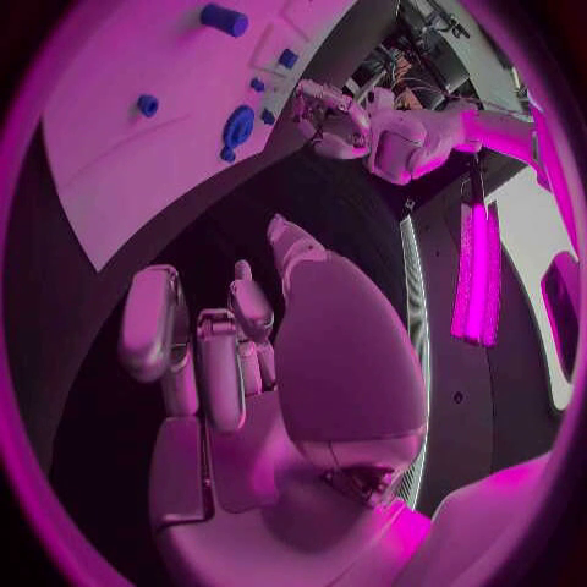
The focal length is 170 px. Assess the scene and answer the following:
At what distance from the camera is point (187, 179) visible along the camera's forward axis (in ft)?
0.637

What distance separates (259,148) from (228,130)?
0.177 metres

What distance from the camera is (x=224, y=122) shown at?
17.6 cm

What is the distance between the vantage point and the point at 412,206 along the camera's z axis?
7.120 ft

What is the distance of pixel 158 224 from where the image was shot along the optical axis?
0.202 meters

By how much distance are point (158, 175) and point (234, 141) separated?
126 mm

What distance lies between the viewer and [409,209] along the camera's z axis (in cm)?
224.5

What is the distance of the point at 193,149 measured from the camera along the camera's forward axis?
0.540 feet

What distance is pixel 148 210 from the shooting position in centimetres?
15.7

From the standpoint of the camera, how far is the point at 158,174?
0.137 meters

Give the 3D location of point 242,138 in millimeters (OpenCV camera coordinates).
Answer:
(-75, -200, 215)

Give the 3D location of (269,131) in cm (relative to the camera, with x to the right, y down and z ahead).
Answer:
(-4.5, -30.1, 31.1)

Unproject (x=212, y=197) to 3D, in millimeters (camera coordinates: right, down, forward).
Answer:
(-170, -170, 318)

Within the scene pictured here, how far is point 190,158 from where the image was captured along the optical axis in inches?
6.66
